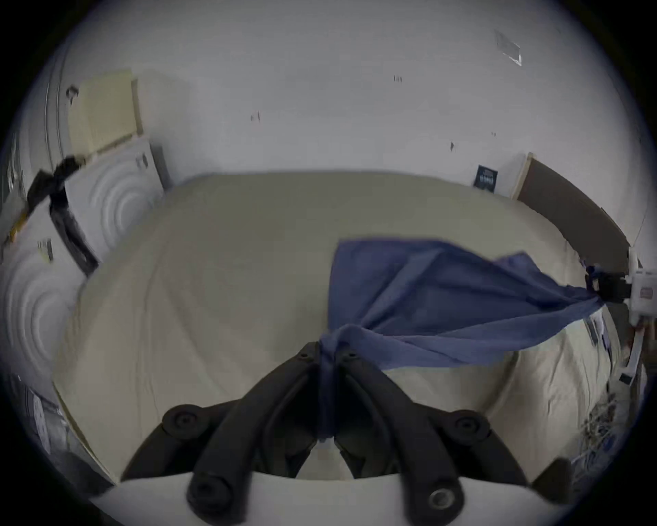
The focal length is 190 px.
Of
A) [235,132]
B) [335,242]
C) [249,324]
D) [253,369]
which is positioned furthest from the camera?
[235,132]

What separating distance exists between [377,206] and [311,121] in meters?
0.558

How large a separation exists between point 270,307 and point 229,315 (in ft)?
0.218

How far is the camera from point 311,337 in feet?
0.820

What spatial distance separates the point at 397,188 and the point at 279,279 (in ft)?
1.853

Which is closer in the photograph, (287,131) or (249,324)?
(249,324)

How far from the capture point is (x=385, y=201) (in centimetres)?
56.4

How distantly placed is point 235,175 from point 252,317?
78.7cm

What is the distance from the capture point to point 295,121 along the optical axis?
0.720 m

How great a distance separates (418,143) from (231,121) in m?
0.913

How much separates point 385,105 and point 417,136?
0.214m

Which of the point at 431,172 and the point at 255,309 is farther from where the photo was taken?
the point at 431,172

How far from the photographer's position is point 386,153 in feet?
2.679

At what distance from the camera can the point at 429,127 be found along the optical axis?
705 mm

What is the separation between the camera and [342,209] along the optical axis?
51.4 centimetres

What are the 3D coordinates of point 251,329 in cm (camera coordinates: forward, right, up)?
(25.5, -11.2, -9.4)

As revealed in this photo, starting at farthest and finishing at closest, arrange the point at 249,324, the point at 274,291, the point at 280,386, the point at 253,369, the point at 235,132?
the point at 235,132 > the point at 274,291 > the point at 249,324 > the point at 253,369 > the point at 280,386

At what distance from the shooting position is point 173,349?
0.216 metres

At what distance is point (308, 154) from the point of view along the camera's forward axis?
0.836 meters

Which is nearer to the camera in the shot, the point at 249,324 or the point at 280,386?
the point at 280,386

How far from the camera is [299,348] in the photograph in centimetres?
23.8

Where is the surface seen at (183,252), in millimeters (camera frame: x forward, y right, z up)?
(372, -341, 27)

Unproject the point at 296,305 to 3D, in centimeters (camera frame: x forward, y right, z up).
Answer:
(28.7, -5.0, -6.3)
